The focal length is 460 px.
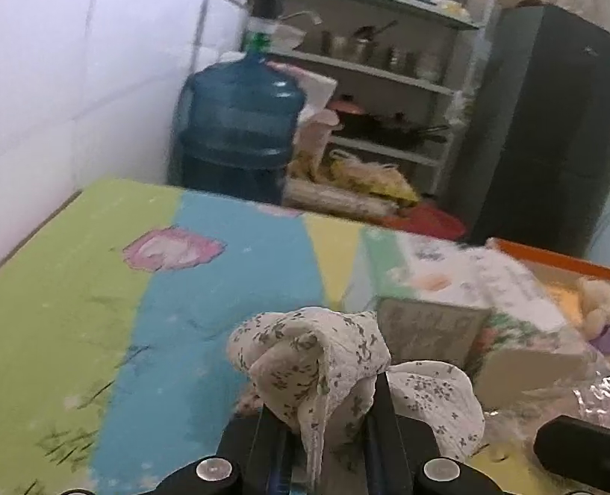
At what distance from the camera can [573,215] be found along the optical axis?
2036 millimetres

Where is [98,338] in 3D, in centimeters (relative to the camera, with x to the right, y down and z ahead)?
(-12.3, 5.3, 25.0)

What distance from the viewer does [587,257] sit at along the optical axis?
212.0 centimetres

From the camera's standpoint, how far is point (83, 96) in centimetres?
42.7

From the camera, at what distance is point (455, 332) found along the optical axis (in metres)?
0.244

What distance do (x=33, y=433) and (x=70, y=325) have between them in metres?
0.086

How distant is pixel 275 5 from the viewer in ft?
2.988

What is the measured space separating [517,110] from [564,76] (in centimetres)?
28.4

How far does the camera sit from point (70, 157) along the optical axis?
42.7 centimetres

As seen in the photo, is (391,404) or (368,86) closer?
(391,404)

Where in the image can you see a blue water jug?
[237,131]

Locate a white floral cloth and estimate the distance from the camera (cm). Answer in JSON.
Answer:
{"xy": [311, 355], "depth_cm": 9.7}

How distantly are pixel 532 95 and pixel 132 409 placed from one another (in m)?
2.040

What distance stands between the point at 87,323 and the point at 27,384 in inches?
2.44

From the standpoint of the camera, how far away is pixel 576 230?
2.082 meters

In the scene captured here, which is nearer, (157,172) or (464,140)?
(157,172)

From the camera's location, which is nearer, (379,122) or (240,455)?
(240,455)

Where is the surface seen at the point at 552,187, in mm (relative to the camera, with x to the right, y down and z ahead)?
(1173, -293, 1960)

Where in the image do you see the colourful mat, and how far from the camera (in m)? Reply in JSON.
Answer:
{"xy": [57, 348], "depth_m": 0.234}

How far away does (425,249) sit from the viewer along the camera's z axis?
290 millimetres
